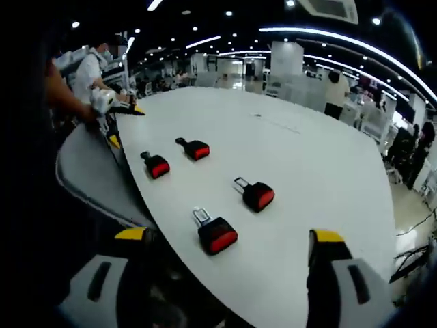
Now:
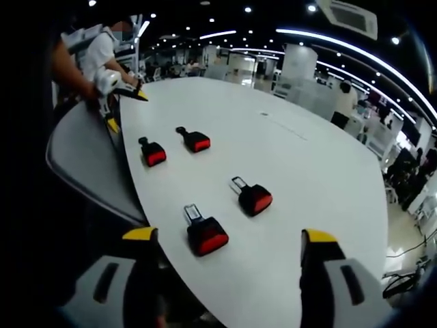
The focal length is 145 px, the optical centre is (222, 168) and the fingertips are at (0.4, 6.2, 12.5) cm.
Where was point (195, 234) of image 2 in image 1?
[205, 234]
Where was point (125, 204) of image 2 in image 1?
[137, 216]
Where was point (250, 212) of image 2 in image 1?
[254, 209]
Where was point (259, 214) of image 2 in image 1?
[263, 210]
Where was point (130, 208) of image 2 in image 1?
[141, 218]
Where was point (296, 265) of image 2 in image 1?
[304, 264]
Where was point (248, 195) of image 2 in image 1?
[251, 193]
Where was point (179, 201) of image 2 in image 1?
[187, 207]
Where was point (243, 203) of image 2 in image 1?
[247, 202]
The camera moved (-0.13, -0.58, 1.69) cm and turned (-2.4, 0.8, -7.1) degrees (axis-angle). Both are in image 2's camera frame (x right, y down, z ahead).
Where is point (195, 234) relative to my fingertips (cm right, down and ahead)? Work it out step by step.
Match in image 1: (205, 234)
Lens distortion: small
Without the rotation = (205, 234) rotated by (2.4, -0.8, 7.1) degrees = (196, 224)
Shift in y = 224 − 234 = -10 px
Pixels from centre = 224 − 168 = 56 px
Depth = (focal length × move down − pixels from centre × move ahead) / shift = (145 × (-0.58) − 56 × 1.69) / (-10) = (-84.1 − 94.64) / (-10) = -178.74 / (-10) = 17.9 cm
Right of the camera ≈ -3.6 cm
Down from the camera ≈ 8.8 cm
From the fingertips = (right, down, depth) − fingertips = (-3.6, 8.8, 17.9) − (0.4, 6.2, 12.5) = (-4.0, 2.6, 5.4) cm
Between the fingers? no
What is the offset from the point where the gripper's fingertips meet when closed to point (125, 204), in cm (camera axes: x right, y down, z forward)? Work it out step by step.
Match in image 1: (137, 216)
Lens distortion: too large to triangulate
Depth ≈ 20.0 cm
Right of the camera ≈ -16.4 cm
Down from the camera ≈ 6.1 cm
From the fingertips = (right, down, depth) − fingertips = (-16.4, 6.1, 20.0) − (0.4, 6.2, 12.5) = (-16.8, -0.1, 7.5) cm
Between the fingers? no
